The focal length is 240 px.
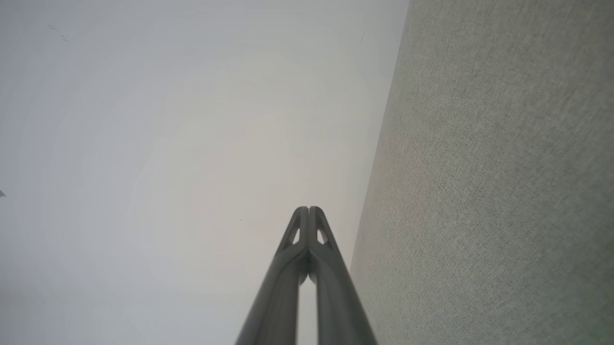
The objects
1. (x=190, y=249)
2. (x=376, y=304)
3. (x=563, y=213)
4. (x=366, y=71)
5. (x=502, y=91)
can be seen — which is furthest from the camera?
(x=190, y=249)

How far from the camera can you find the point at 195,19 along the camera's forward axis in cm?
43.7

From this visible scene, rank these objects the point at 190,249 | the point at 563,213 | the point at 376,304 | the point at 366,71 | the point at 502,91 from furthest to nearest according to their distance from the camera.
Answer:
the point at 190,249 → the point at 366,71 → the point at 376,304 → the point at 502,91 → the point at 563,213

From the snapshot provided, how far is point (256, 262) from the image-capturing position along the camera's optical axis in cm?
75.3

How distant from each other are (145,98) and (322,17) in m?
0.402

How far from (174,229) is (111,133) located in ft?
0.969

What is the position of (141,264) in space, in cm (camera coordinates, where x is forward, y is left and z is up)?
(70.6, 50.5, -28.2)

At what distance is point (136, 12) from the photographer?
0.418m

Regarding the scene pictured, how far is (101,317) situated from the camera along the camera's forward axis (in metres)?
0.769

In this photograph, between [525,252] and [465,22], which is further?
[465,22]

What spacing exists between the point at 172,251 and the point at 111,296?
11.41 inches

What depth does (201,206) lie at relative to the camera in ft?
2.077

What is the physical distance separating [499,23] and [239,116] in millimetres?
479

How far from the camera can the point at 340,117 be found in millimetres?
554

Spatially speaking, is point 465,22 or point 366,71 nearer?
point 465,22

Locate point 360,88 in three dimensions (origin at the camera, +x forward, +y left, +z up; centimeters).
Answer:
(52.6, -12.0, 18.7)

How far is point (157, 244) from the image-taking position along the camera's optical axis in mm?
683

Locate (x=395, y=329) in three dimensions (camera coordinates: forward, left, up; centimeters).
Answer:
(30.4, -11.6, -20.7)

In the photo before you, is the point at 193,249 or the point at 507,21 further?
the point at 193,249

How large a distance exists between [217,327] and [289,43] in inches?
37.94

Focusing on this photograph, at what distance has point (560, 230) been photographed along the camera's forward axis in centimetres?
11.0

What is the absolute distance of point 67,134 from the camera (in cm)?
50.0

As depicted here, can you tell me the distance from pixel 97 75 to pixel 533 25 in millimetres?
655
